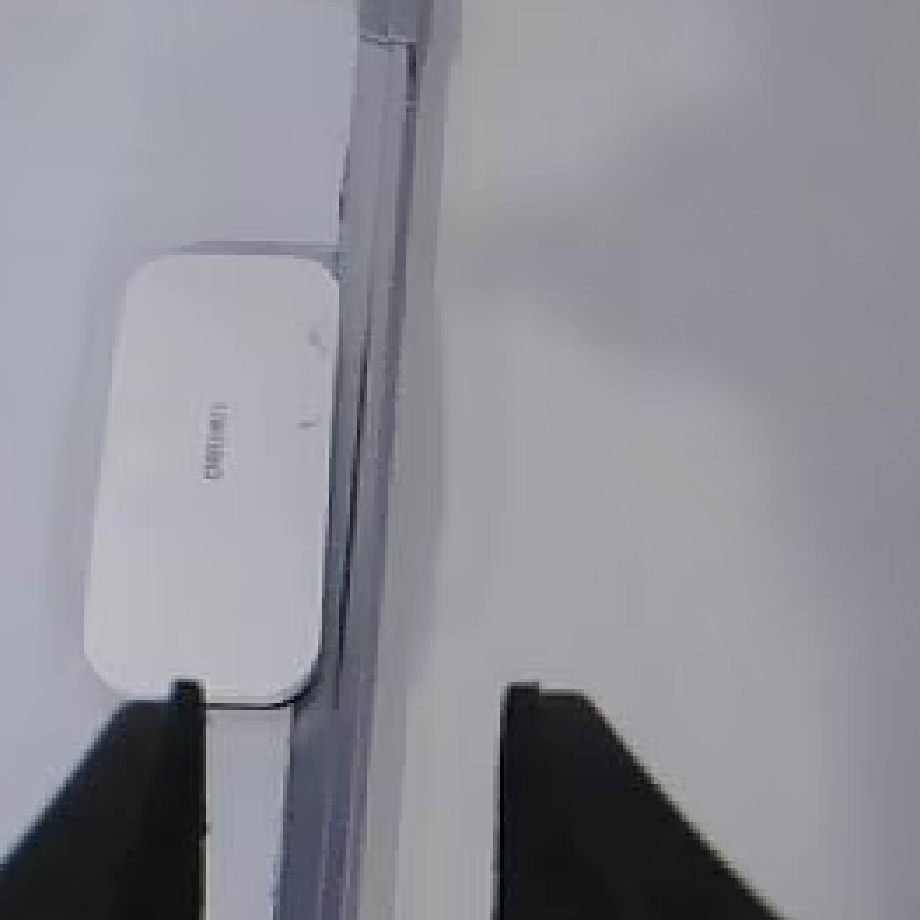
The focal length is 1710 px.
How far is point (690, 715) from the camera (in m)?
0.463
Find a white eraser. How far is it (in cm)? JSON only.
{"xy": [204, 575], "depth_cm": 44.1}
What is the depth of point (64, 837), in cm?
9.7
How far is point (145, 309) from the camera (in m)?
0.479
